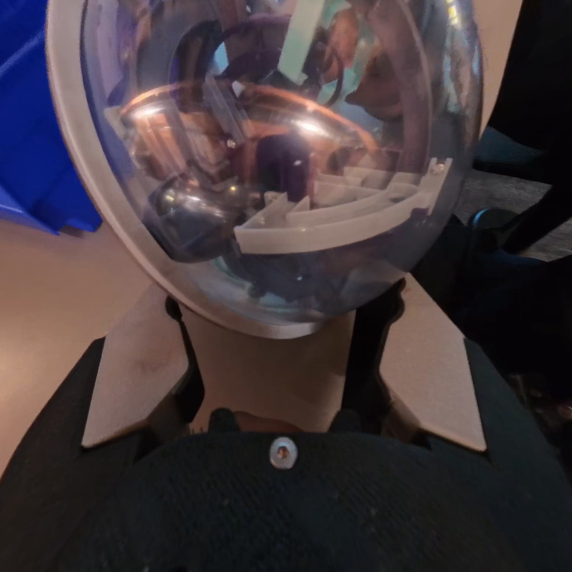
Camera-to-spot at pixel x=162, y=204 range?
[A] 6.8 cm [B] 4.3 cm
[A]
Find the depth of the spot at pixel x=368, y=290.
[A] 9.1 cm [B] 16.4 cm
[A]
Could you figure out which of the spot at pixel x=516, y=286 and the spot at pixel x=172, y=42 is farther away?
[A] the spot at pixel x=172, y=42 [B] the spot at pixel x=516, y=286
[B]
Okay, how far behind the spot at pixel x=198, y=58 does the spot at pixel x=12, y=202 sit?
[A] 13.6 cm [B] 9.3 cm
[B]
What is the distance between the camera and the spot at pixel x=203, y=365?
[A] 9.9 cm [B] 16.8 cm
[B]
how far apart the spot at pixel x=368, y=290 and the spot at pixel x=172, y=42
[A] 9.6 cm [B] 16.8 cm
[A]
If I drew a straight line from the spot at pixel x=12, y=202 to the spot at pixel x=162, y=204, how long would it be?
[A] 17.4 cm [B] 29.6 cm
[A]
